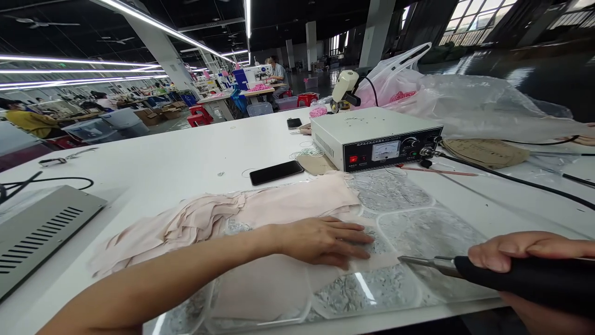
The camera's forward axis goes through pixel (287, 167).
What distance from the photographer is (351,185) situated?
37.3 cm

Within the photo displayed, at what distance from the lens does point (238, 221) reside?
32.5cm

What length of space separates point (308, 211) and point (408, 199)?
0.23m

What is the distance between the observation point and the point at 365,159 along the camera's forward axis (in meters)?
0.39

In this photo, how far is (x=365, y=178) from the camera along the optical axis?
387mm

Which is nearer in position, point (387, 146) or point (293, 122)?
point (387, 146)

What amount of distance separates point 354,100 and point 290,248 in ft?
2.55

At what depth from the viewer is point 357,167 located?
1.303 feet

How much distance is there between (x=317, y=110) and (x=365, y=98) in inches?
9.68

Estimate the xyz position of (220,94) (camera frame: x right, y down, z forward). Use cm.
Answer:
(-127.9, -187.0, 280.4)

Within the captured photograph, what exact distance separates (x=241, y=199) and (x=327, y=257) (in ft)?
0.79

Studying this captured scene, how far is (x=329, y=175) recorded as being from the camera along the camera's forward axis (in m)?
0.41

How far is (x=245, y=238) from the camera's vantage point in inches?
8.00

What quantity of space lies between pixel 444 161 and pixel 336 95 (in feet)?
2.05

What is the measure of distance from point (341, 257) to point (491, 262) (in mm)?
151

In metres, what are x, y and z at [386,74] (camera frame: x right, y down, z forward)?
(0.451, -0.560, 0.661)

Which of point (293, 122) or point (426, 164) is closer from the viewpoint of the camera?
point (426, 164)

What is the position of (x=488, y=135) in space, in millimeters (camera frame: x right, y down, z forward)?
(602, -127, 437)

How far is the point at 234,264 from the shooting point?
0.611 ft

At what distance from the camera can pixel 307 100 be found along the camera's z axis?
326.6 cm
